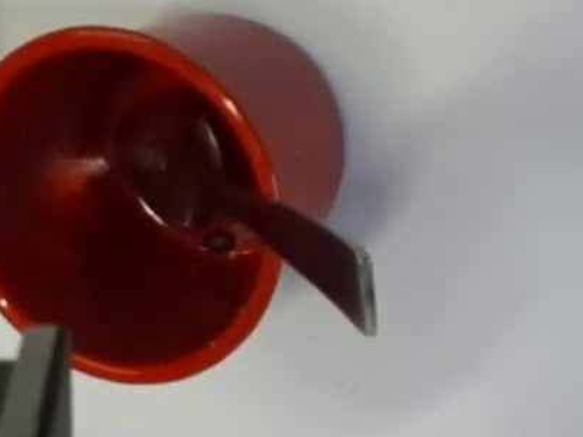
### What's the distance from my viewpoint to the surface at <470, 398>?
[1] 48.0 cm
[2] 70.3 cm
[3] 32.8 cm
[3]

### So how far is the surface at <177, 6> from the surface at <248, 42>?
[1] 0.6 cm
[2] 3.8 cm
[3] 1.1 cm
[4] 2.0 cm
[2]

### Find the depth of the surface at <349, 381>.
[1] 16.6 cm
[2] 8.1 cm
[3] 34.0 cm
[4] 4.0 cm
[3]

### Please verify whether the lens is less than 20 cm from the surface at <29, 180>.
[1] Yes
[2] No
[2]

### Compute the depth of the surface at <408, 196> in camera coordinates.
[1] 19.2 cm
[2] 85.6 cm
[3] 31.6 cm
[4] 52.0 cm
[3]

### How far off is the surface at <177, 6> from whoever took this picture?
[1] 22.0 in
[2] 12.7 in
[2]

